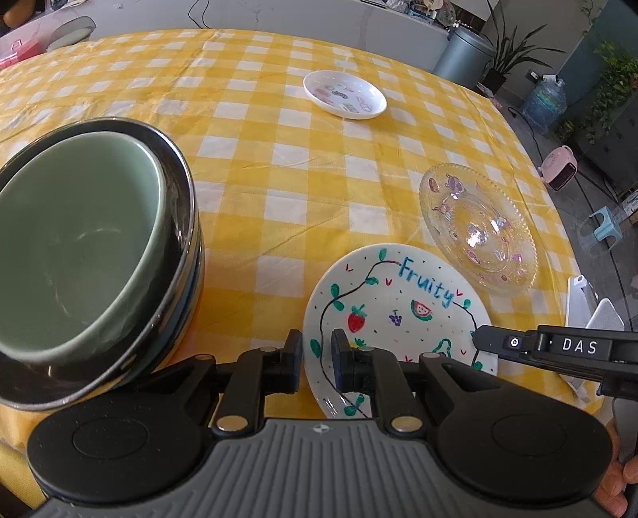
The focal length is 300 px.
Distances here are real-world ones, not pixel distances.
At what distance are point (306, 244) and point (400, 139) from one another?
0.18 meters

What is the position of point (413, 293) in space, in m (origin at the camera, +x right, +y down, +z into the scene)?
(0.063, 0.019, 0.194)

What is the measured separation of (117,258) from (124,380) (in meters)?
0.08

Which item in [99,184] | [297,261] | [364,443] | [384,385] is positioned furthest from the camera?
[297,261]

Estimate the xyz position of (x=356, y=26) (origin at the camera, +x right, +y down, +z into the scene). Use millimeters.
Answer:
(189, -1246, 1160)

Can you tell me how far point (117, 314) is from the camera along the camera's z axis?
0.07 metres

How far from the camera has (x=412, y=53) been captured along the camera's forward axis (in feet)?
4.20

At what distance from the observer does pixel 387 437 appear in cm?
5.5

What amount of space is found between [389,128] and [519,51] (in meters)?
1.84

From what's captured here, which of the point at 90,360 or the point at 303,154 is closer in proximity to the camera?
the point at 90,360

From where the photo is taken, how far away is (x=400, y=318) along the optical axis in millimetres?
187

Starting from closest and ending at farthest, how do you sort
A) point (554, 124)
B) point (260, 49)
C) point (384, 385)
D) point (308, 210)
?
1. point (384, 385)
2. point (308, 210)
3. point (260, 49)
4. point (554, 124)

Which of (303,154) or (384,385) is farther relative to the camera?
(303,154)

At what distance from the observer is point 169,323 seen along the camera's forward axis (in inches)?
3.37

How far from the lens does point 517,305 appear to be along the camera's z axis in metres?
0.23

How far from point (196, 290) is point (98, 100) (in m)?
0.31

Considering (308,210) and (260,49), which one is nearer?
(308,210)

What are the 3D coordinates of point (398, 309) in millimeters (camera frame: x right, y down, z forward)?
(52, 28, 189)

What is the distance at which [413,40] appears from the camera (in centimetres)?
120.4

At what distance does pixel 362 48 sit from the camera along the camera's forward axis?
1.28 m

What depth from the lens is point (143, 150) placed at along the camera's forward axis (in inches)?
3.67

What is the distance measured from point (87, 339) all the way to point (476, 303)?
0.22 meters

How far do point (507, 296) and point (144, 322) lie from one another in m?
0.27
